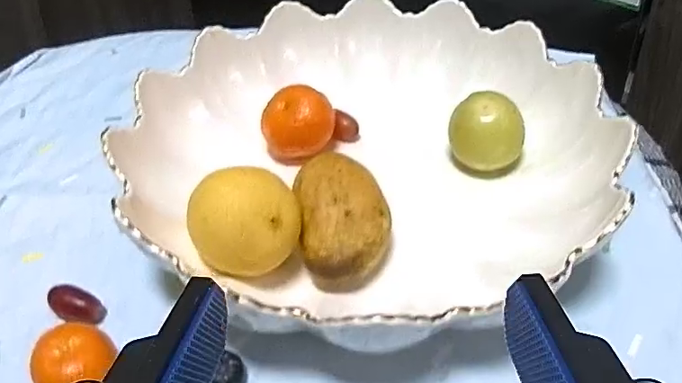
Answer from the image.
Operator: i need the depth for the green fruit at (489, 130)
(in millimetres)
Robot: 317 mm
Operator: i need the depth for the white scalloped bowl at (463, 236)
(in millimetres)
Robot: 298 mm
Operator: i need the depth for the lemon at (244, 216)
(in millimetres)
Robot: 242 mm
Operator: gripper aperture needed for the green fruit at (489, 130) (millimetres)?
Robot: 45 mm
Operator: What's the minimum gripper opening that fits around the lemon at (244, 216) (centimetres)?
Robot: 5.4 cm
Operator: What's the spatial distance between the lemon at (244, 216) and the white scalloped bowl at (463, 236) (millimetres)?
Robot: 123 mm
